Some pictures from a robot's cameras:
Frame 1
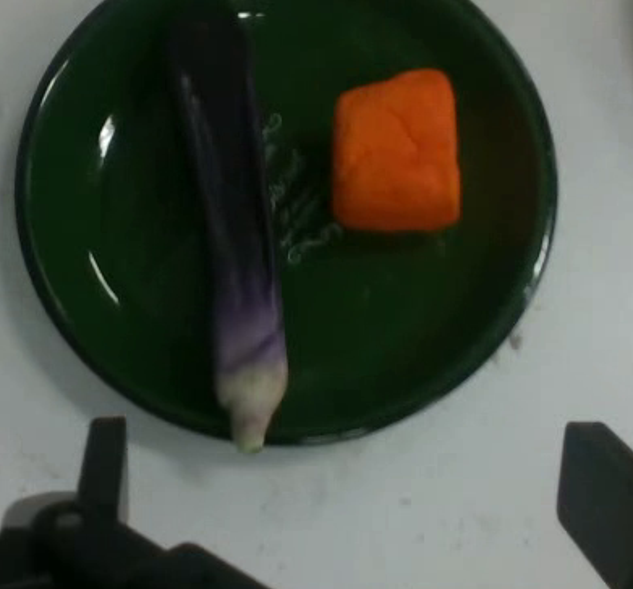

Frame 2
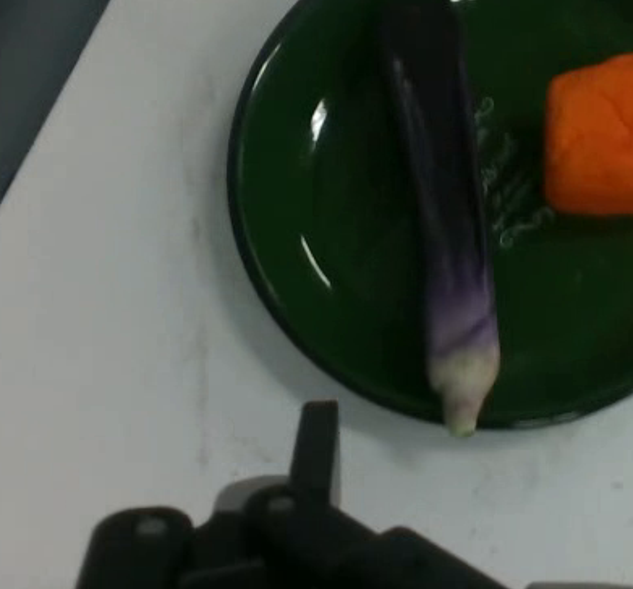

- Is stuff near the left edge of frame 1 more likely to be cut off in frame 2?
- No
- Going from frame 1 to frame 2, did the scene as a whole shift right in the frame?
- Yes
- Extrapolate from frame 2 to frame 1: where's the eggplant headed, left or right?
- Left
